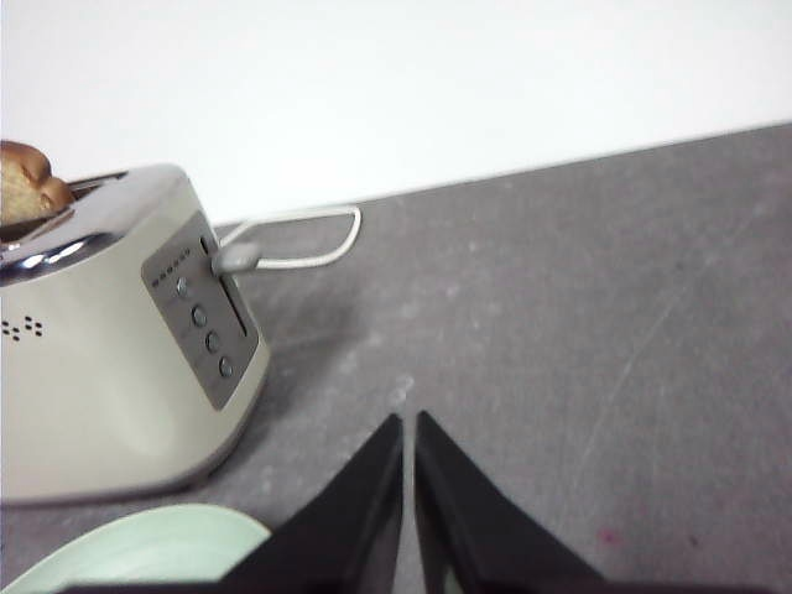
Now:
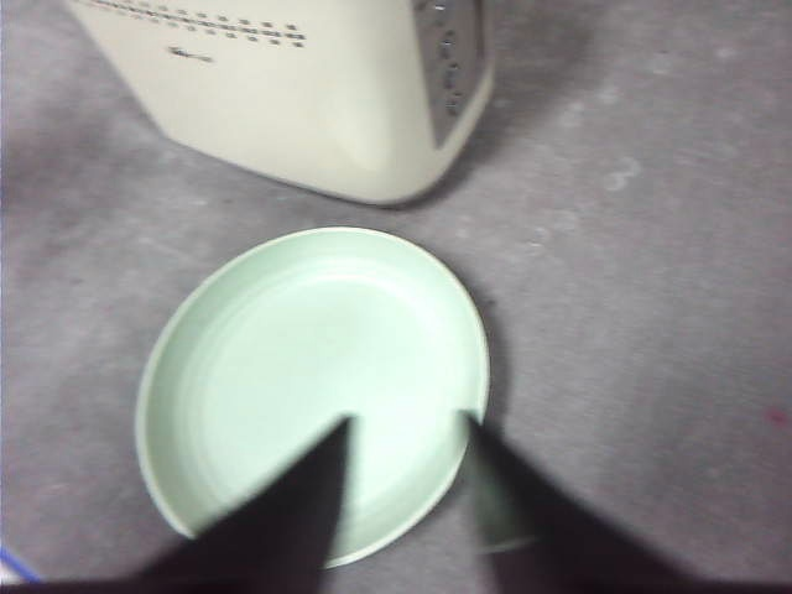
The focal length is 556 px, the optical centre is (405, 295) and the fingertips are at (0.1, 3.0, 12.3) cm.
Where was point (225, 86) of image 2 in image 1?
out of view
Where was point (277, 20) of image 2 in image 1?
[13, 316]
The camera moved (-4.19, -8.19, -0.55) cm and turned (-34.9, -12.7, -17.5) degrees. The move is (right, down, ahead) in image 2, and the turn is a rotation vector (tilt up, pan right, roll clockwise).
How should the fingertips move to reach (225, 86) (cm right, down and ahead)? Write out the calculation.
In image 1: out of view, so can't triangulate
Depth ~ 32.2 cm
Right of the camera ~ -10.3 cm
Down from the camera ~ -12.0 cm
Offset = (right, down, depth) - fingertips = (-10.3, -12.0, 32.2) - (0.1, 3.0, 12.3) = (-10.4, -15.0, 19.9) cm
Between the fingers? no
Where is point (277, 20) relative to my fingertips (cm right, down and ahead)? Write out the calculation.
In image 1: (13, 316)
Lens distortion: small
With the camera's turn undone = (13, 316) rotated by (34.9, 12.7, 17.5) degrees = (175, -161)
Disparity in y = -161 - 20 = -181 px
Pixels from centre = -161 - 295 = -456 px
Depth = (focal length * move down - pixels from centre * move ahead) / disparity = (556 * (-8.19) - (-456) * (-0.55)) / (-181) = (-4553.64 - 250.8) / (-181) = -4804.44 / (-181) = 26.5 cm
Right of the camera = (x - centre x) * depth / focal length = (277 - 405) * 26.5 / 556 = -6.1 cm
Down from the camera = (y - centre y) * depth / focal length = (20 - 295) * 26.5 / 556 = -13.1 cm
Offset = (right, down, depth) - fingertips = (-6.1, -13.1, 26.5) - (0.1, 3.0, 12.3) = (-6.2, -16.1, 14.2) cm
Between the fingers? no
